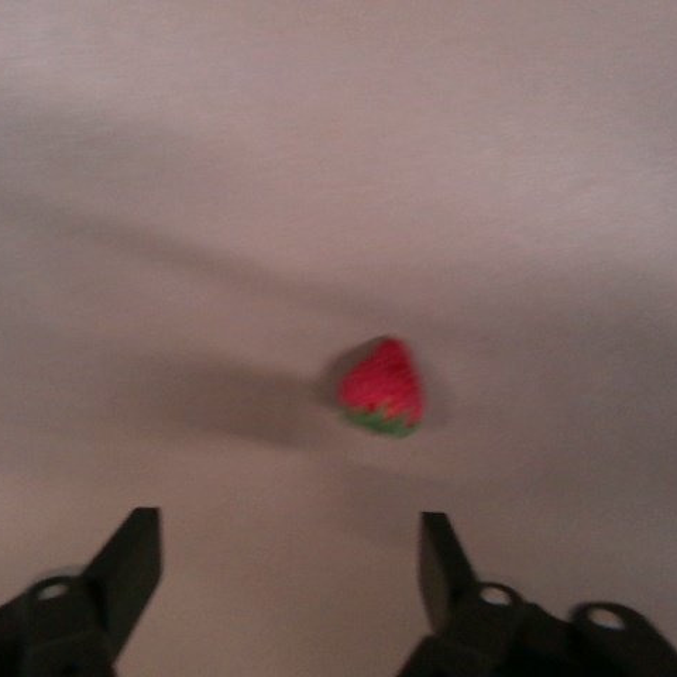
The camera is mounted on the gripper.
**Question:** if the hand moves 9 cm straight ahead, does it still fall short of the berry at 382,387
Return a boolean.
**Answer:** False

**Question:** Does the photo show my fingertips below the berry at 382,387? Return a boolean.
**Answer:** True

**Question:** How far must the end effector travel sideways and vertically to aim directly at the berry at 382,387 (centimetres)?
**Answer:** Right: 3.1 cm, then up: 4.4 cm

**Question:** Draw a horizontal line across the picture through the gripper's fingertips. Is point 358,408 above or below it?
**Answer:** Above

